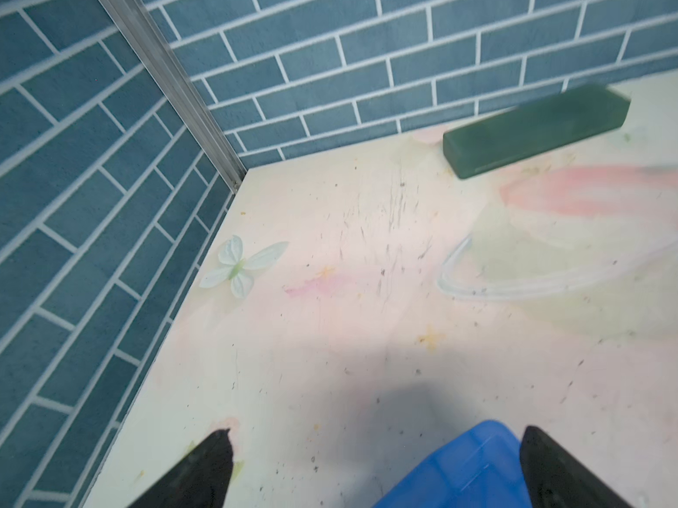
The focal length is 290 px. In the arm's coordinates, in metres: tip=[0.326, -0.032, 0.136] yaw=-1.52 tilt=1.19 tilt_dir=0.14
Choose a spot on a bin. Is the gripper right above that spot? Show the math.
Bin: at (463, 465)
Going straight down, the gripper lands at: (414, 486)
Offset right in the image ≈ 0.033 m
Offset up in the image ≈ 0.010 m
Image right, in the arm's axes = (cos(yaw), sin(yaw)) = (cos(-1.52), sin(-1.52)) = (0.051, -0.999)
Image up, in the arm's axes = (-sin(yaw), cos(yaw)) = (0.999, 0.051)
Move = offset right × image right + offset up × image up = 0.033 × (0.051, -0.999) + 0.010 × (0.999, 0.051) = (0.012, -0.032) m
Target = tip + move = (0.326, -0.032) + (0.012, -0.032) = (0.338, -0.064) m
Distance to move = √(0.012² + (-0.032)²) = 0.034 m
Lined up (within 0.02 m)? 0.034 ≥ 0.02, so no
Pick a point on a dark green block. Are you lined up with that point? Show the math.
Dark green block: at (535, 129)
Going straight down, the gripper lands at: (414, 486)
Offset right in the image ≈ 0.186 m
Offset up in the image ≈ 0.333 m
Image right, in the arm's axes = (cos(yaw), sin(yaw)) = (cos(-1.52), sin(-1.52)) = (0.051, -0.999)
Image up, in the arm's axes = (-sin(yaw), cos(yaw)) = (0.999, 0.051)
Move = offset right × image right + offset up × image up = 0.186 × (0.051, -0.999) + 0.333 × (0.999, 0.051) = (0.342, -0.169) m
Target = tip + move = (0.326, -0.032) + (0.342, -0.169) = (0.668, -0.201) m
Distance to move = √(0.342² + (-0.169)²) = 0.381 m
Lined up (within 0.02 m)? 0.381 ≥ 0.02, so no
